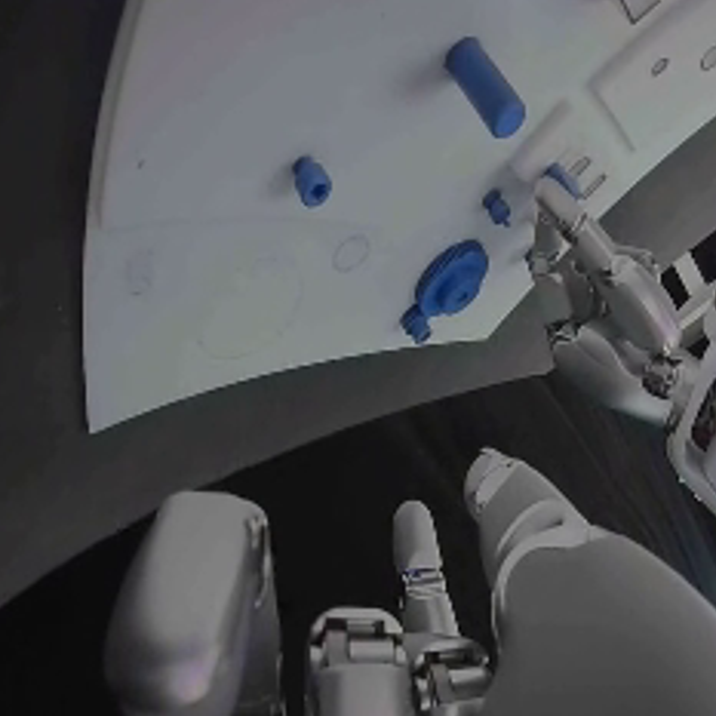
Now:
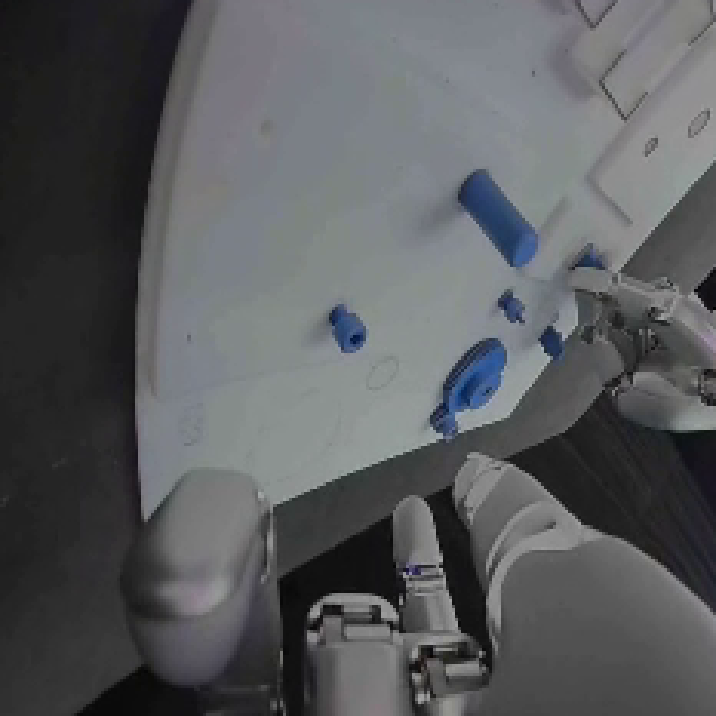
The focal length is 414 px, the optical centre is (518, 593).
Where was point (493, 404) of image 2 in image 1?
[469, 316]
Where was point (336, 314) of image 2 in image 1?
[301, 164]
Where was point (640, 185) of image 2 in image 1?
[646, 108]
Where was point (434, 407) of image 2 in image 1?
[407, 306]
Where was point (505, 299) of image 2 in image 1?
[491, 199]
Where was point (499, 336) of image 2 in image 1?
[481, 239]
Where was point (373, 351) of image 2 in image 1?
[342, 224]
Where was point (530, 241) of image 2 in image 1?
[516, 111]
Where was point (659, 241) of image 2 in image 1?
[660, 179]
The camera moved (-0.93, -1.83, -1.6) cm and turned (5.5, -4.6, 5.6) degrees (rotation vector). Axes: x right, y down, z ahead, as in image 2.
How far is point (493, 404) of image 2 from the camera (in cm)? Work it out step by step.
Same point in image 1: (469, 316)
Lens distortion: too large to triangulate
Estimated depth ≈ 41.2 cm
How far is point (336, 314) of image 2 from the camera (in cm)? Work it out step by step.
Same point in image 1: (301, 164)
Lens distortion: too large to triangulate
Estimated depth ≈ 14.7 cm
